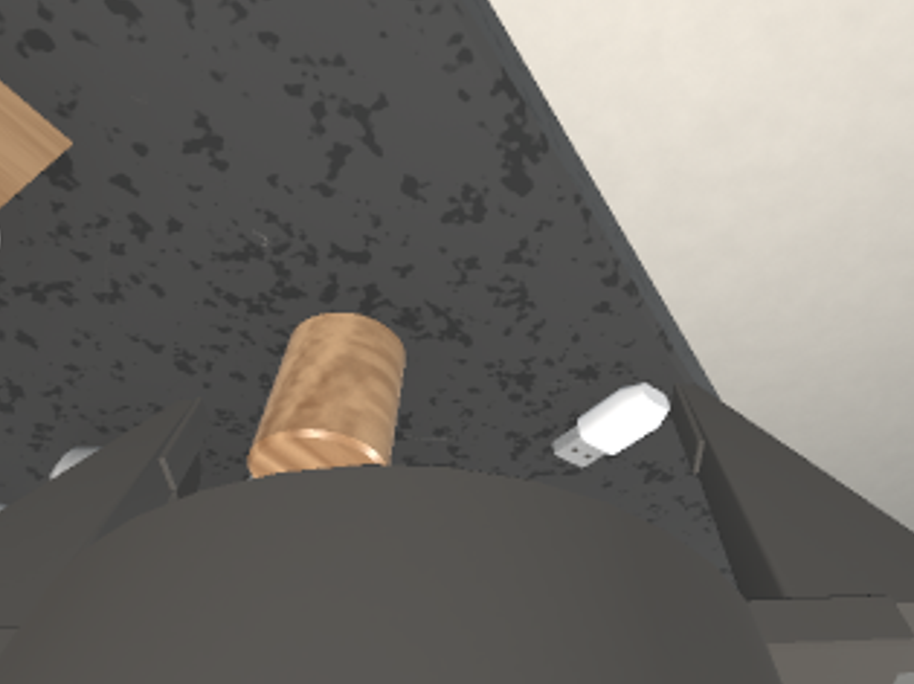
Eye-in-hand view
How far is the plug at 613,424 beyond where the jaws currently end, along the gripper axis?
[A] 2 cm
[B] 3 cm
[B]

What's the camera's distance to the cylinder at 332,398?
[A] 7 cm
[B] 13 cm
[B]

Determine if the end effector, advanced 1 cm along its pointing direction, would still be short of point 236,143.
[A] No
[B] Yes
[B]

How far is it, along the gripper's heading, from the fingertips to point 79,85?
[A] 5 cm
[B] 2 cm
[B]

The cylinder at 332,398: left or right of the hand?
[A] right
[B] left
[B]

To get the tool pointing straight at the plug at 613,424, which way do I go and by how much?
[A] right 4 cm and down 4 cm
[B] left 4 cm and down 4 cm
[C] right 4 cm and up 4 cm
[D] left 4 cm and up 4 cm
[A]

State the up/down offset of point 236,143 from the gripper's pointing line in the gripper frame.
[A] up 5 cm
[B] down 5 cm
[A]

